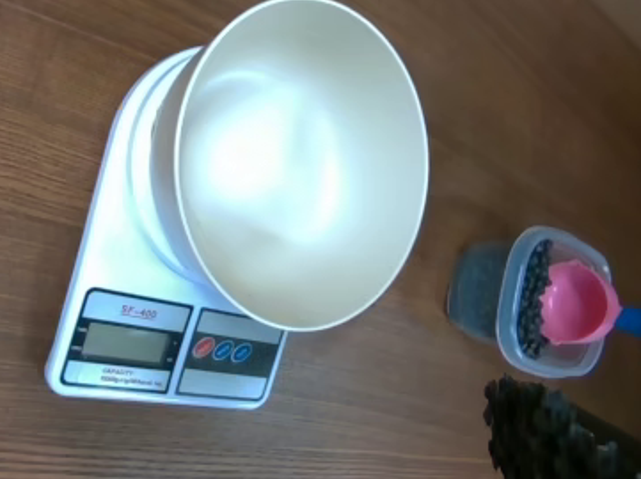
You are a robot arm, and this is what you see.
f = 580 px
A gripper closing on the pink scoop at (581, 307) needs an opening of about 2.5 in.
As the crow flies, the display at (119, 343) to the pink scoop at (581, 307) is 15.5 in.
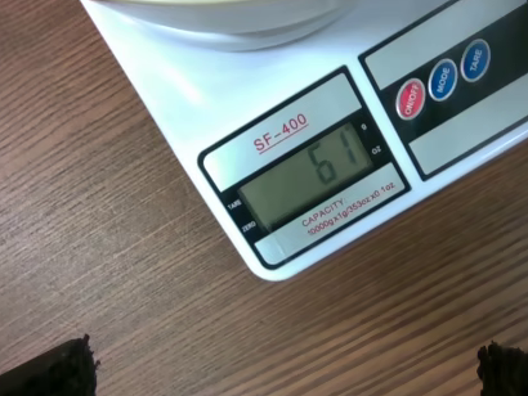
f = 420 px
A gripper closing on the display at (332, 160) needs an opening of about 0.8 in.
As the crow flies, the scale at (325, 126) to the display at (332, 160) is 0.5 in.
